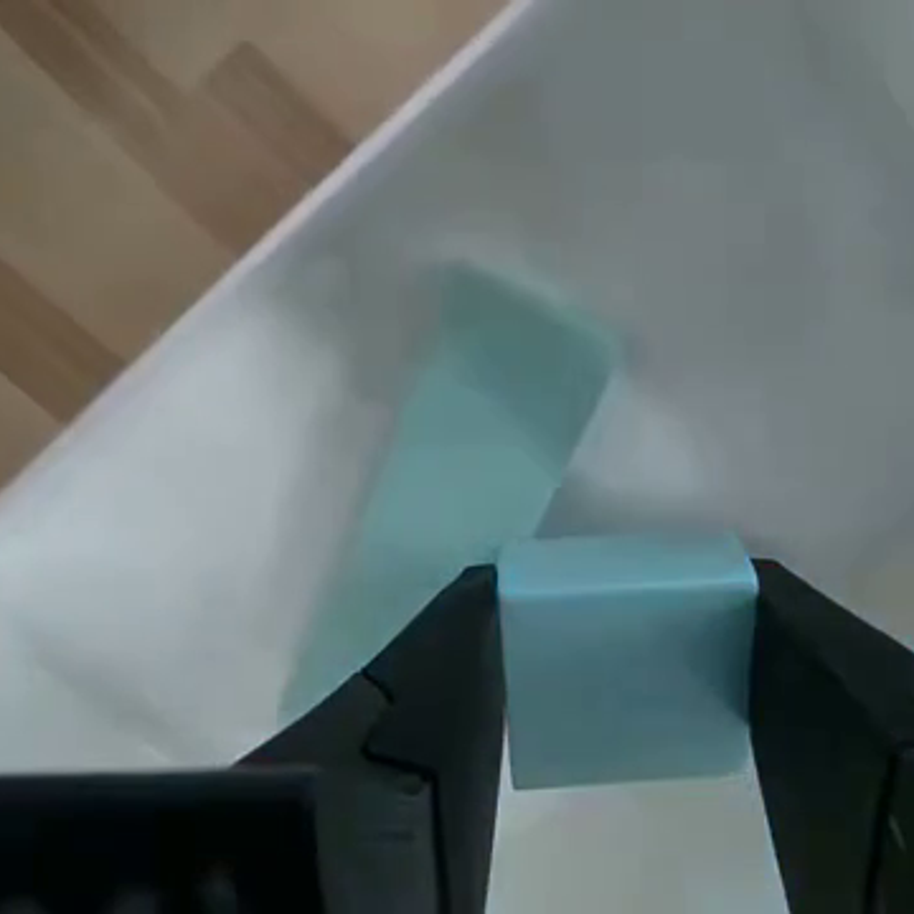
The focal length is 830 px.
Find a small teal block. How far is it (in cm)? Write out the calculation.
Location: (625, 608)
Edges: (624, 537), (640, 778)
Size in pixels = √((640 − 624)² + (778 − 537)²) = 242 px
Actual size ≈ 3.0 cm
Distance = focal length × actual size ÷ size in pixels = 830 × 3.0 ÷ 242 = 10.3 cm
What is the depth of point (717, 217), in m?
0.14
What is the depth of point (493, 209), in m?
0.14
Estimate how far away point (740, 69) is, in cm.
13.3
